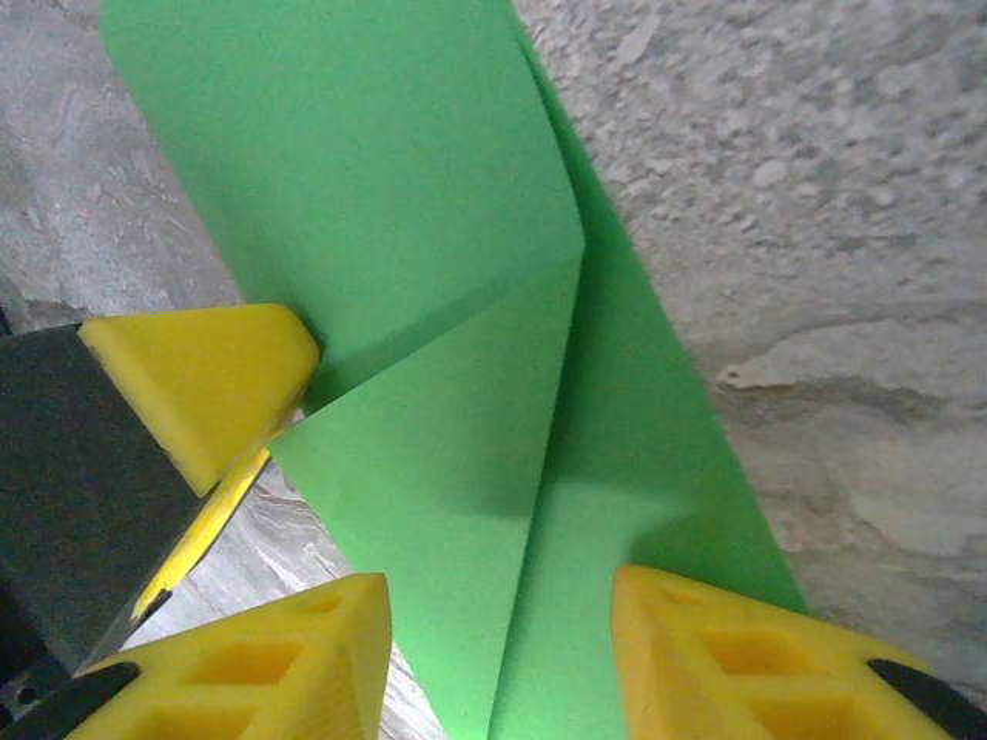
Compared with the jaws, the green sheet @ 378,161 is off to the left.
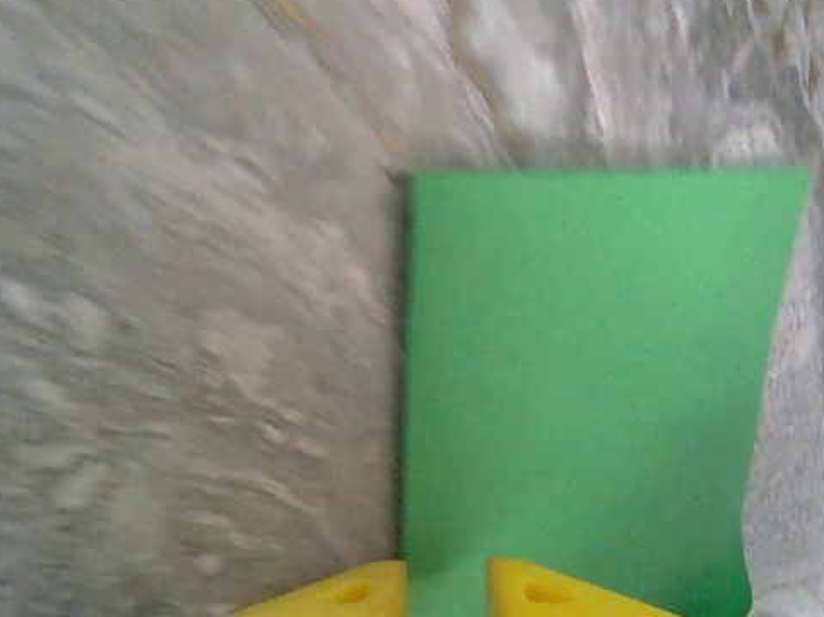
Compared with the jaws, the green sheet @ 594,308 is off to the right.
